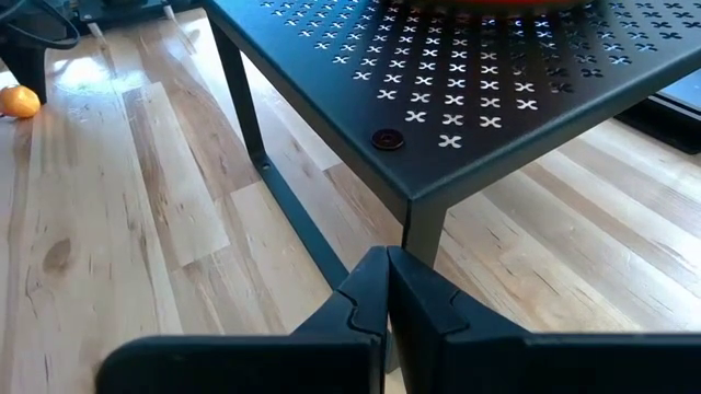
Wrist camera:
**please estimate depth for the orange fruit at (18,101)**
Roughly 358 mm from the viewpoint.

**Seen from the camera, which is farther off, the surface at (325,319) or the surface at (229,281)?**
the surface at (229,281)

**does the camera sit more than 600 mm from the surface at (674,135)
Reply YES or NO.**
NO

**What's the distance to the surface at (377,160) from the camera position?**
99 mm.

